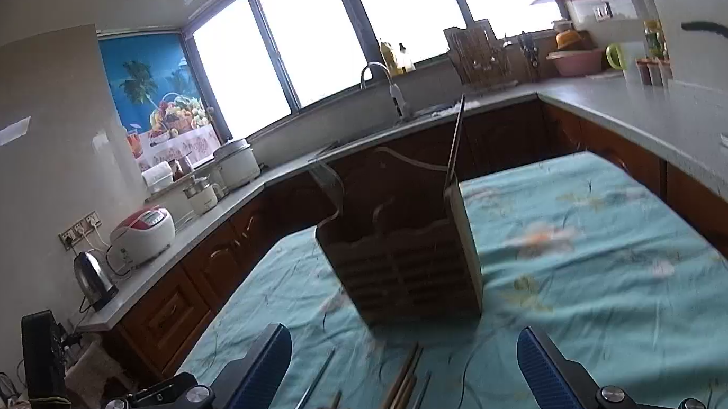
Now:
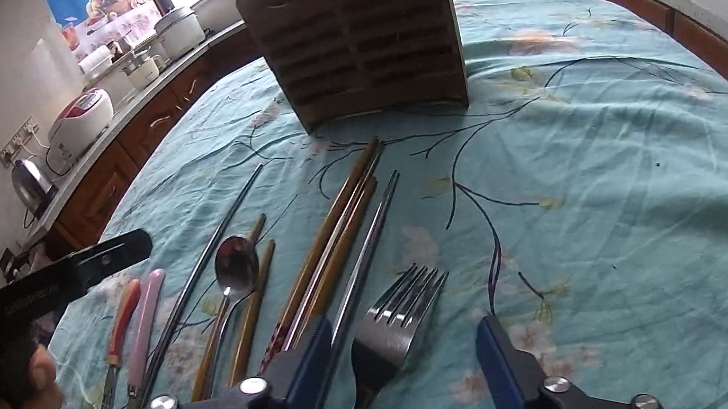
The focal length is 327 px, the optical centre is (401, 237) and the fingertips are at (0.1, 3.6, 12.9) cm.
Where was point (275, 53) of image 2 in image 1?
[346, 276]
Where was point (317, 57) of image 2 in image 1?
[376, 282]
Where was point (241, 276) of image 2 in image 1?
out of view
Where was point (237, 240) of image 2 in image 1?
out of view
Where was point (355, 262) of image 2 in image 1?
out of view
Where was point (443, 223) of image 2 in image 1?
[455, 408]
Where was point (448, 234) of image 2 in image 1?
out of view
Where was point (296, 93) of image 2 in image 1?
[361, 303]
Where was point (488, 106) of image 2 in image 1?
[494, 317]
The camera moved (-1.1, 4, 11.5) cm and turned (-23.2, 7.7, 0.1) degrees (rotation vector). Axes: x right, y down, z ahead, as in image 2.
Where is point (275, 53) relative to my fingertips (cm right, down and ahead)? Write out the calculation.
Match in image 1: (346, 276)
Lens distortion: too large to triangulate
Estimated depth ≈ 19.2 cm
Right of the camera ≈ -8.9 cm
Down from the camera ≈ -13.0 cm
From the fingertips = (right, down, depth) − fingertips = (-8.9, -13.0, 19.2) − (0.1, 3.6, 12.9) = (-9.0, -16.6, 6.3) cm
Would the fingertips close on that exact spot? no
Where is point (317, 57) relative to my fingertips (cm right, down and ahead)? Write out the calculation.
Match in image 1: (376, 282)
Lens distortion: too large to triangulate
Estimated depth ≈ 19.5 cm
Right of the camera ≈ -5.8 cm
Down from the camera ≈ -12.4 cm
From the fingertips = (right, down, depth) − fingertips = (-5.8, -12.4, 19.5) − (0.1, 3.6, 12.9) = (-5.9, -16.0, 6.6) cm
Would the fingertips close on that exact spot? no
